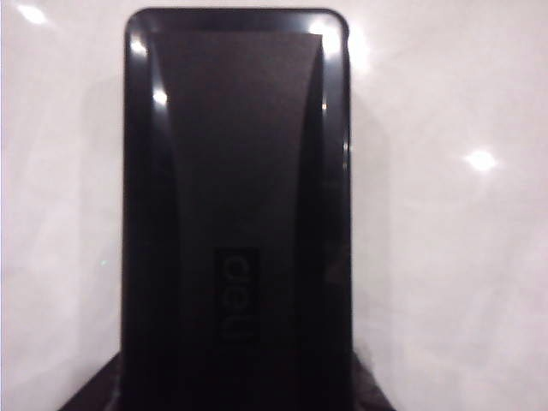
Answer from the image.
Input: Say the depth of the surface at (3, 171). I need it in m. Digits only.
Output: 0.13
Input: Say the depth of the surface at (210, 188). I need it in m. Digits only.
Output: 0.08
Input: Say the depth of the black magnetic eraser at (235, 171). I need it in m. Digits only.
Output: 0.08
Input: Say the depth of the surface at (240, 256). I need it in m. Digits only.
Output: 0.08
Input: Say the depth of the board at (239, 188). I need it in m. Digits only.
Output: 0.08
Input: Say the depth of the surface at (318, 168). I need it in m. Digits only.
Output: 0.08
